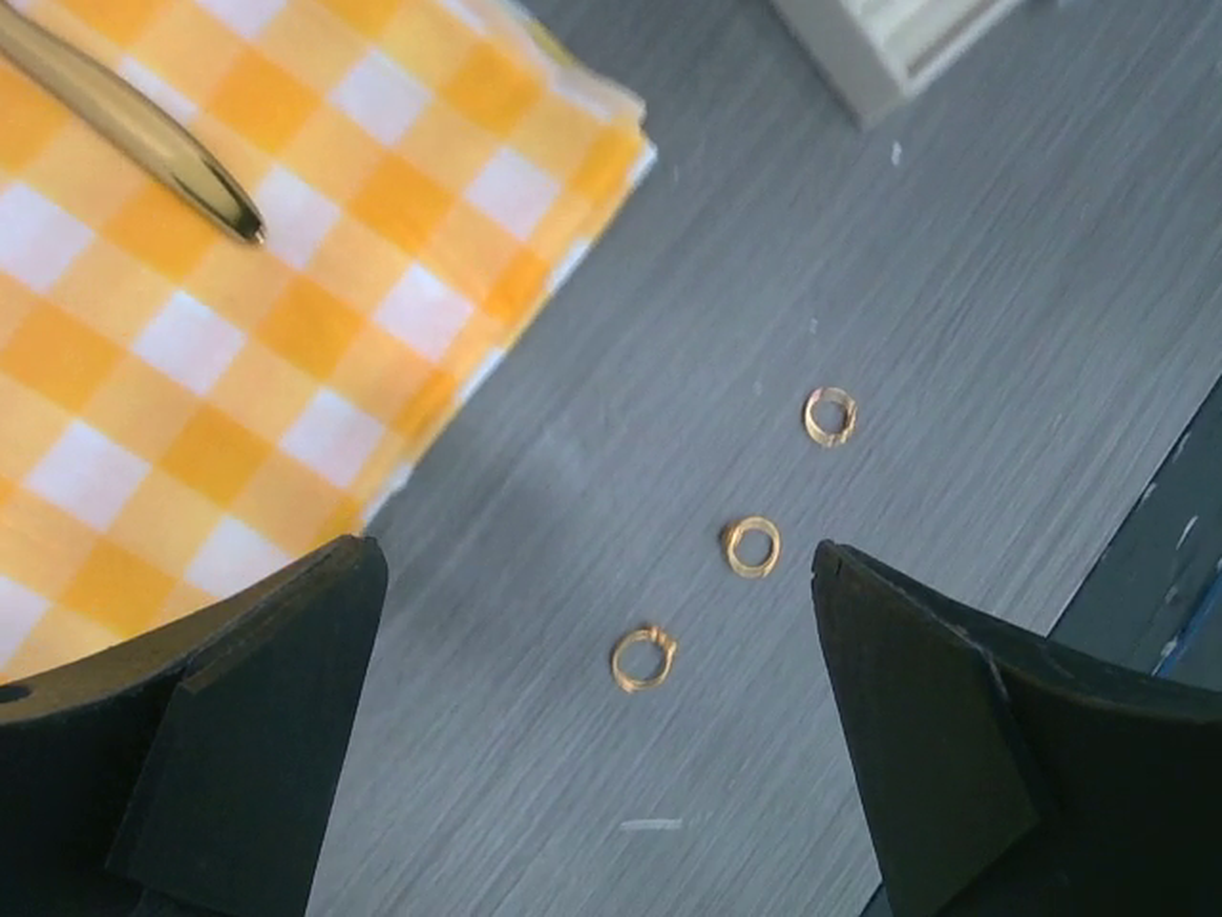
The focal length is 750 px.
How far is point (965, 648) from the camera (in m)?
0.09
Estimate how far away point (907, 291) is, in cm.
30.4
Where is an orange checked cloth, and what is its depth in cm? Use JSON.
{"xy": [218, 402], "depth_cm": 23.3}
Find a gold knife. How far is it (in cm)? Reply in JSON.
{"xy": [69, 75], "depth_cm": 22.1}
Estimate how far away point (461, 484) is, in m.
0.26
